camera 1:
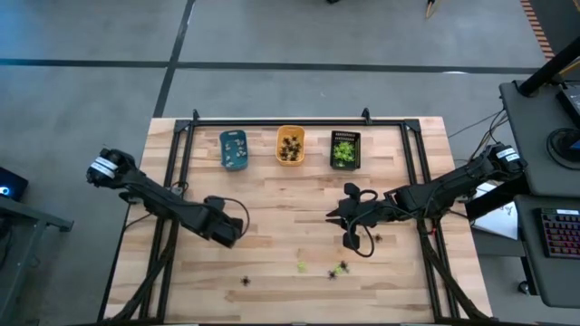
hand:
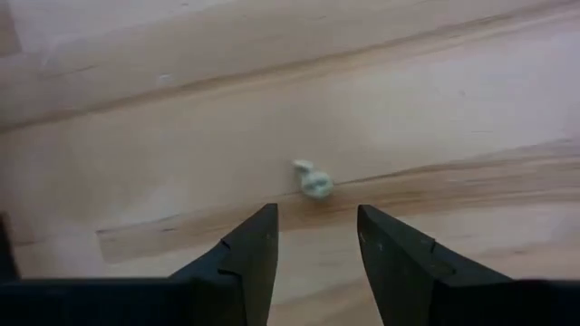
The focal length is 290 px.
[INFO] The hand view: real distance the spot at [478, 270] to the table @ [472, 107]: 8.7 centimetres.
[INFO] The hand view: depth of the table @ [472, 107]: 12.4 centimetres.
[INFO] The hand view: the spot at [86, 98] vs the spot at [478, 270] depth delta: 7.3 centimetres.
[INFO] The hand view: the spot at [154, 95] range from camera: 13.2 centimetres.
